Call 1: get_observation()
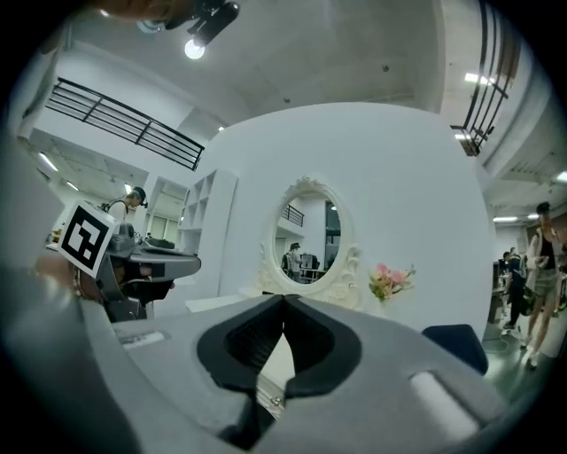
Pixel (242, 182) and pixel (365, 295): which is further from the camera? Pixel (242, 182).
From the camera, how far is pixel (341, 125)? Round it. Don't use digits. Eighty-three centimetres.
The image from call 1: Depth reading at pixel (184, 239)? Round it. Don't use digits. One hundred forty-three centimetres.
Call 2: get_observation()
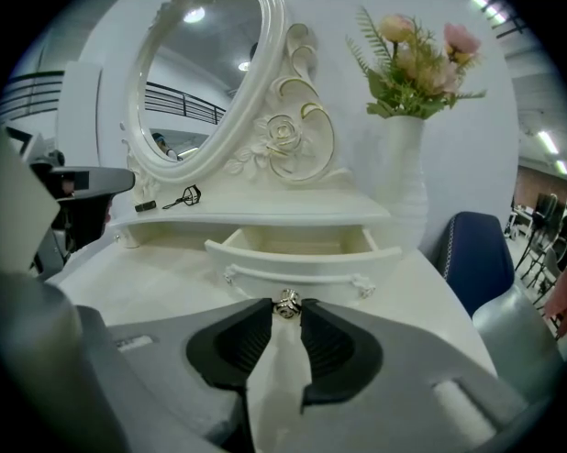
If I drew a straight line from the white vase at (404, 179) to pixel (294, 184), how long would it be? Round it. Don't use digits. Eighteen centimetres.
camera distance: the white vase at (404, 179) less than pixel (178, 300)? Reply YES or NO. YES.
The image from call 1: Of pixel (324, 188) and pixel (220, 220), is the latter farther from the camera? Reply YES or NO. YES.
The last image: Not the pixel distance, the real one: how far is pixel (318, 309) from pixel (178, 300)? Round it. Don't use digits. Twenty centimetres.
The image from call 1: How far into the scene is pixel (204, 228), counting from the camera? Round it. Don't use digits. One hundred nine centimetres.
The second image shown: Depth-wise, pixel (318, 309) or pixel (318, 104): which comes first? Pixel (318, 309).
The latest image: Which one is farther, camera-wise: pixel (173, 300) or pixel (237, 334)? Pixel (173, 300).
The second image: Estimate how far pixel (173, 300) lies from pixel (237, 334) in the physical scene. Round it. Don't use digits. Eighteen centimetres.
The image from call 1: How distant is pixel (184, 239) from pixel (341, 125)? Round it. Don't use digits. Two hundred one centimetres.
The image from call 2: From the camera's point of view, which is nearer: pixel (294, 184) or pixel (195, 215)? Pixel (195, 215).
